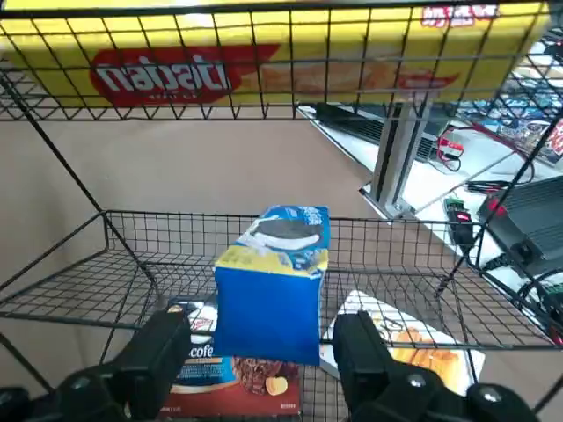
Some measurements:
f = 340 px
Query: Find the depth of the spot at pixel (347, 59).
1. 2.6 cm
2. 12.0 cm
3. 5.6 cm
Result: 2
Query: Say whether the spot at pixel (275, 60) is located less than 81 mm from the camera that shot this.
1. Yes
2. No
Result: 2
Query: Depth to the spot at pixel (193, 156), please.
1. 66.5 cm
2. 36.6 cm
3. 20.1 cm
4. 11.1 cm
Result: 1
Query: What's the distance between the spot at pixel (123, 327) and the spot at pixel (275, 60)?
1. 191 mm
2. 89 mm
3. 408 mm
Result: 1
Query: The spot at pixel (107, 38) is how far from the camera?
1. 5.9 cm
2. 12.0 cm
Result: 2
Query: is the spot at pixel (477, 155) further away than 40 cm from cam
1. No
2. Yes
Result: 2
